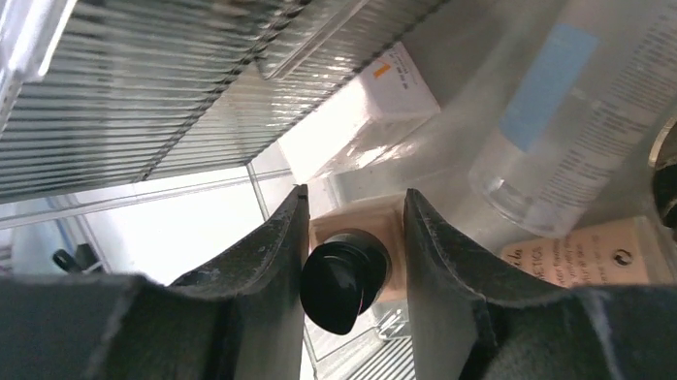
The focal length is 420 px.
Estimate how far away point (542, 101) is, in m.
0.130
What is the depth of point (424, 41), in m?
0.200
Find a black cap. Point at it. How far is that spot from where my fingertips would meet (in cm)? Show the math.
Where the fingertips would meet: at (359, 195), depth ≈ 14.9 cm
Black cap: at (344, 273), depth ≈ 10.6 cm
Forward = object depth - fingertip depth = 10.6 - 14.9 = -4.3 cm
Right of the fingertips ≈ -0.3 cm
Down from the fingertips ≈ 1.5 cm
Straight-line distance = √(forward² + right² + down²) = √((-4.3)² + (-0.3)² + 1.5²) = 4.6 cm
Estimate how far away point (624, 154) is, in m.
0.131
